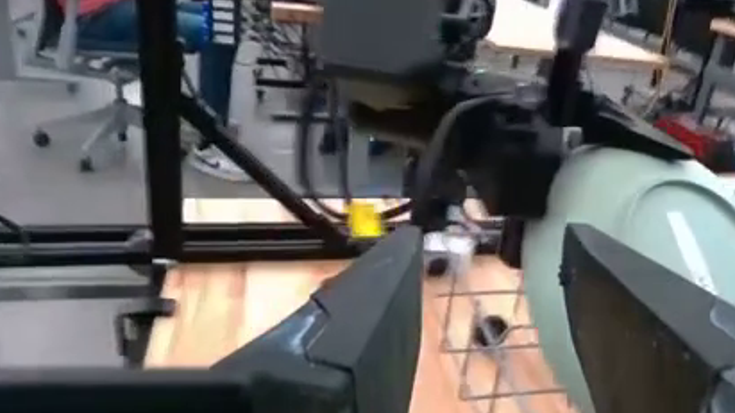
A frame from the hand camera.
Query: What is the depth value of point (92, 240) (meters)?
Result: 0.815 m
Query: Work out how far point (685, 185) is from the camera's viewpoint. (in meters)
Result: 0.305 m
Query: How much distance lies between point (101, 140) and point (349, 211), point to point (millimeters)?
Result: 2505 mm
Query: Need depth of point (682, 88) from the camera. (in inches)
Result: 155.0 in
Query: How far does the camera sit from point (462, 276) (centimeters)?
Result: 81.3 cm
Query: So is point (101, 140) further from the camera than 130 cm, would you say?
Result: yes
